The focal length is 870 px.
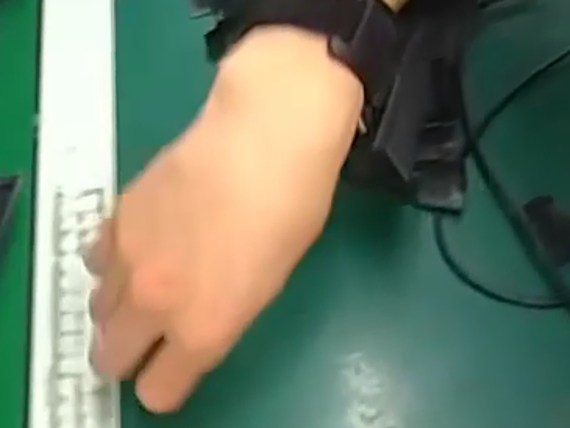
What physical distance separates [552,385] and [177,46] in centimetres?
30.7

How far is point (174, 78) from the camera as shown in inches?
22.62

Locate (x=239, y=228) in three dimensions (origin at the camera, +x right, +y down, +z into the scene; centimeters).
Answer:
(-1.8, 0.6, 33.7)

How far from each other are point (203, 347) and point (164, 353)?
0.019 meters

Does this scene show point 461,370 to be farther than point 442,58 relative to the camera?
No

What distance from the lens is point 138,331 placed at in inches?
14.00

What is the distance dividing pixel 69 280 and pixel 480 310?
20.5 centimetres

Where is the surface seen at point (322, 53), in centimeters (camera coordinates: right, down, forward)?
(1.4, -6.1, 33.6)

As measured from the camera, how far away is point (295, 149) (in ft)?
1.102

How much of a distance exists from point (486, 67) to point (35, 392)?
290 millimetres

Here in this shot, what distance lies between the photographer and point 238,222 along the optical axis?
336mm

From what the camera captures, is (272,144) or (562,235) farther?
(562,235)

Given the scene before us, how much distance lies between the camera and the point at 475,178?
0.449 meters

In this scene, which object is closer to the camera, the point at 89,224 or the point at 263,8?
the point at 263,8

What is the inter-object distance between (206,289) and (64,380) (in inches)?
4.57

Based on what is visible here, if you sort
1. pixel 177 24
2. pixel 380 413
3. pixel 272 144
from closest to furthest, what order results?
1. pixel 272 144
2. pixel 380 413
3. pixel 177 24

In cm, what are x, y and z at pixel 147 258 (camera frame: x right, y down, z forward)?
(-5.4, 1.7, 33.9)

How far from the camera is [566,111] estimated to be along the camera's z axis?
47.4 cm

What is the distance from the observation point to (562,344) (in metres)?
0.413

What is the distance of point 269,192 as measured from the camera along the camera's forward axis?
1.106 ft

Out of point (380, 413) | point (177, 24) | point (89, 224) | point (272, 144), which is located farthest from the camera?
point (177, 24)

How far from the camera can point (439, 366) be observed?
41.4cm

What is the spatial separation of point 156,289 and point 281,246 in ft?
0.170
